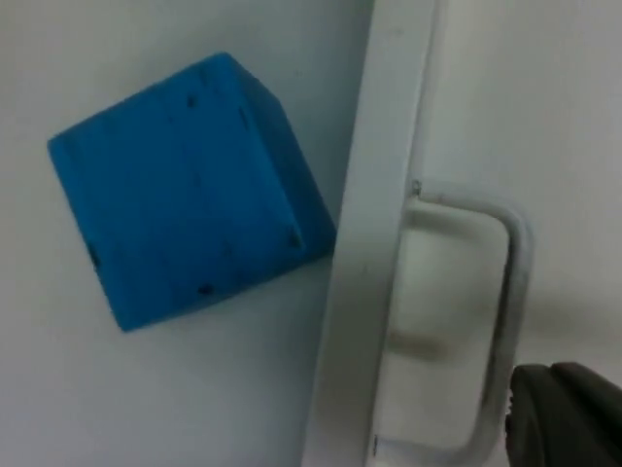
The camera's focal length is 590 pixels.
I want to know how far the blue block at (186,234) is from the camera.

0.15 meters

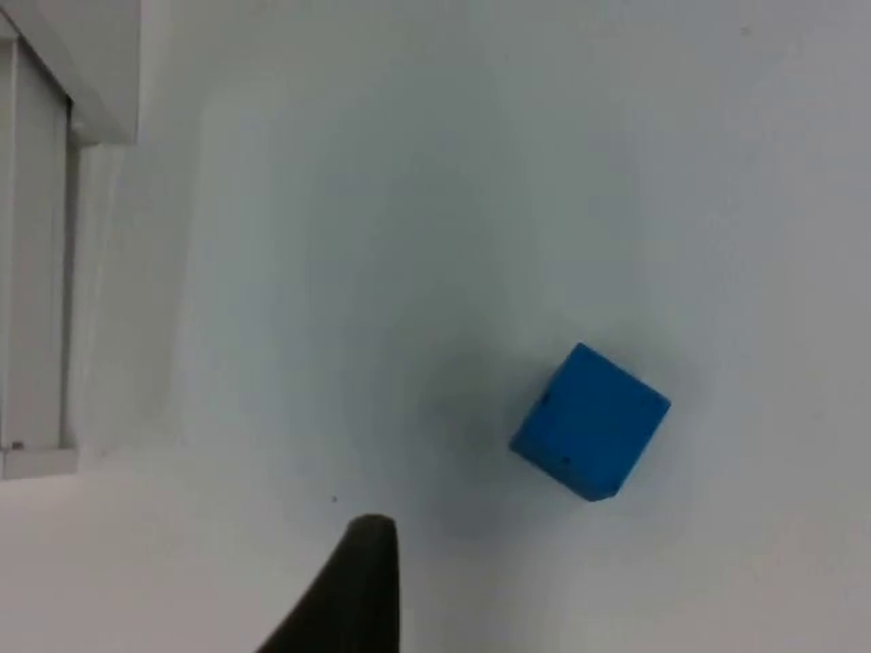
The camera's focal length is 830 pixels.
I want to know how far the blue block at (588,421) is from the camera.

0.35 meters

